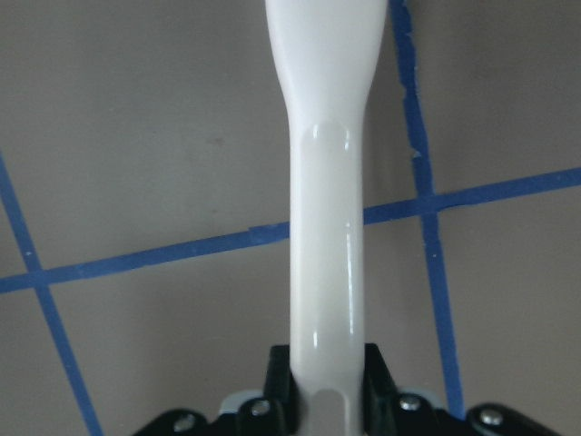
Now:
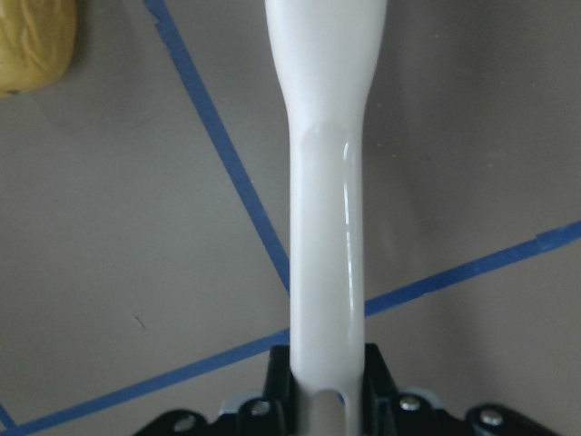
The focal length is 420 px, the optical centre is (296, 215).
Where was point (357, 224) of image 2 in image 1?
moved
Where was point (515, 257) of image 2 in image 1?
[232, 244]
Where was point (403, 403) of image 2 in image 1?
on the gripper
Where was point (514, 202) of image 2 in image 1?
[233, 191]
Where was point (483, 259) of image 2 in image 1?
[203, 240]
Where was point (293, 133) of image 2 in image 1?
moved
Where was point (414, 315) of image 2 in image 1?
[138, 284]
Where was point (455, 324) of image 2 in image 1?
[175, 300]
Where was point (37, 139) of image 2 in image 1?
out of view
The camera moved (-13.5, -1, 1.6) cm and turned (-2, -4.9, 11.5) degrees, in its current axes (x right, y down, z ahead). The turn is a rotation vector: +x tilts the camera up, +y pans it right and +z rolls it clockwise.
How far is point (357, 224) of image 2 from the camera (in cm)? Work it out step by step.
Match in image 1: it moved, so can't triangulate
Estimated depth ≈ 13.7 cm
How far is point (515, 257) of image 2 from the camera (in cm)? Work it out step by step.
Match in image 1: (232, 244)
Lens distortion: small
Corrected for the turn = (232, 244) rotated by (2, 4.9, -11.5) degrees = (274, 238)
Disparity in x = 274 - 515 = -241 px
Pixels from centre = 274 - 296 = -22 px
Depth = (focal length * move right - pixels from centre * move ahead) / disparity = (420 * (-13.5) - (-22) * 1.6) / (-241) = (-5670 - (-35.2)) / (-241) = -5634.8 / (-241) = 23.4 cm
